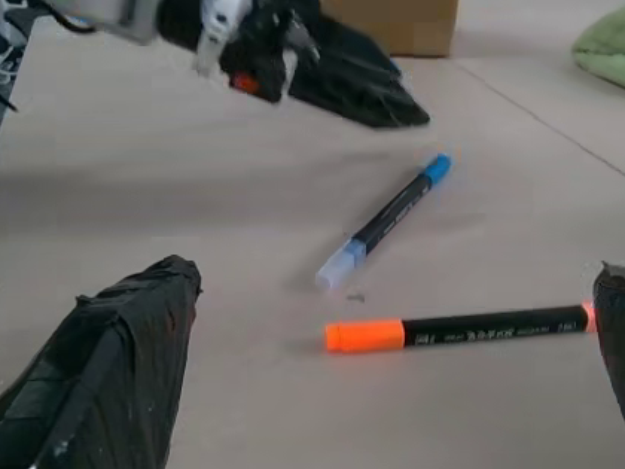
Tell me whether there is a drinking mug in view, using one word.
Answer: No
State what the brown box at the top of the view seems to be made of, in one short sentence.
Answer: It seems to be made of cardboard.
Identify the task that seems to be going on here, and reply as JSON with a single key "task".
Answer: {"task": "picking up or sorting pens on a table"}
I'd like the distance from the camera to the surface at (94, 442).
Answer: I'd estimate 6.3 centimetres.
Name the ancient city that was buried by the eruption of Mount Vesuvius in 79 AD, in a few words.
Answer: Pompeii (also Herculaneum)
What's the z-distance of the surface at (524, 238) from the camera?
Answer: Somewhere near 30.1 centimetres.
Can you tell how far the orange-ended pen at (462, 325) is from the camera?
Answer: Roughly 24.1 centimetres.
